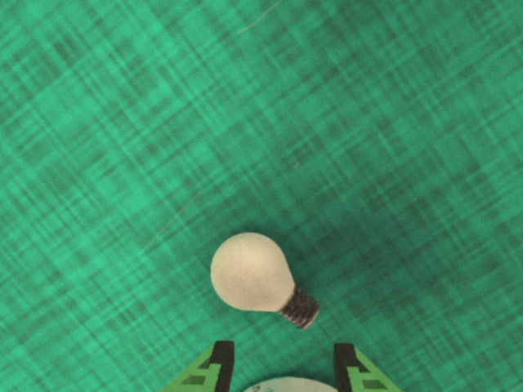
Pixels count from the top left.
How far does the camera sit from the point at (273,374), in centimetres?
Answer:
The point at (273,374) sits about 20.9 cm away.
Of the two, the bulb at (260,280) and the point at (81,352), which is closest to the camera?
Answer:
the bulb at (260,280)
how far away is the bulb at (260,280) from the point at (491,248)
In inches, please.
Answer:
~4.0 in
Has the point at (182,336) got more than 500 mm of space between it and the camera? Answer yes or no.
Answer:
No.
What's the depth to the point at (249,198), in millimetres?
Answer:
Depth: 192 mm.
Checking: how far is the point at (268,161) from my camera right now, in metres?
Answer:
I'd estimate 0.188 m.
